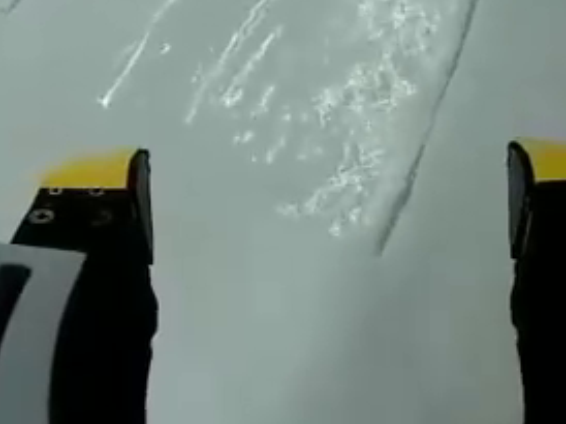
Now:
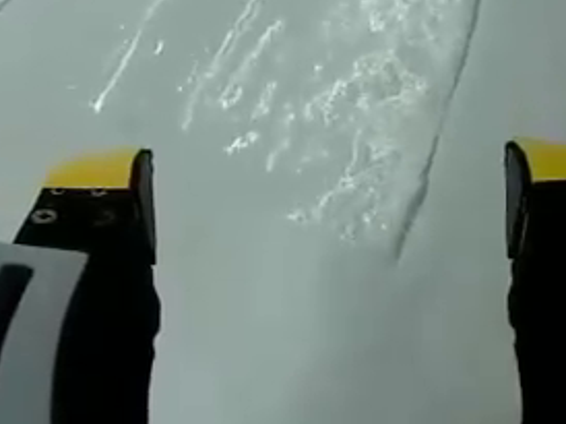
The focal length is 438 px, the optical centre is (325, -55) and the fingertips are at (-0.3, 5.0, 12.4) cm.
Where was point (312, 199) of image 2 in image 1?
[305, 196]
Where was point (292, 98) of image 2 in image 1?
[290, 99]
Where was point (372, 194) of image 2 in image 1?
[360, 192]
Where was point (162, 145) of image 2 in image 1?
[160, 143]
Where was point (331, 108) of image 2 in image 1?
[327, 110]
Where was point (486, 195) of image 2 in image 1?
[487, 195]
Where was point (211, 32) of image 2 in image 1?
[217, 35]
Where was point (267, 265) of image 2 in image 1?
[259, 255]
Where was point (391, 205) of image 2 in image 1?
[376, 203]
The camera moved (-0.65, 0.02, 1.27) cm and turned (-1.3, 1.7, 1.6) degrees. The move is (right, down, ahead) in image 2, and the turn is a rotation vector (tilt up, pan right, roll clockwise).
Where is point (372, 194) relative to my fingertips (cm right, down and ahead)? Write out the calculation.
Match in image 1: (360, 192)
Lens distortion: large, but it mostly cancels out here
Corrected for the turn = (360, 192) rotated by (1.3, -1.7, -1.6) degrees = (353, 178)
Parallax in x = 353 - 372 = -19 px
Pixels from centre = 353 - 325 = 28 px
Depth = (focal length * move right - pixels from centre * move ahead) / parallax = (438 * (-0.65) - 28 * 1.27) / (-19) = (-284.7 - 35.56) / (-19) = -320.26 / (-19) = 16.9 cm
Right of the camera: about 2.1 cm
Down from the camera: about 10.9 cm
From the fingertips = (right, down, depth) - fingertips = (2.1, 10.9, 16.9) - (-0.3, 5.0, 12.4) = (2.4, 5.9, 4.5) cm
Is that point where the fingertips would close? no
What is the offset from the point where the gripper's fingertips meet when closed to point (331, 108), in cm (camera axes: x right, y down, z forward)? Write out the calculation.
Match in image 1: (327, 110)
Lens distortion: small
Corrected for the turn = (327, 110) rotated by (1.3, -1.7, -1.6) degrees = (318, 99)
Parallax in x = 318 - 331 = -13 px
Pixels from centre = 318 - 325 = -7 px
Depth = (focal length * move right - pixels from centre * move ahead) / parallax = (438 * (-0.65) - (-7) * 1.27) / (-13) = (-284.7 - (-8.89)) / (-13) = -275.81 / (-13) = 21.2 cm
Right of the camera: about 0.3 cm
Down from the camera: about 8.3 cm
From the fingertips = (right, down, depth) - fingertips = (0.3, 8.3, 21.2) - (-0.3, 5.0, 12.4) = (0.6, 3.3, 8.8) cm
Is that point where the fingertips would close? no
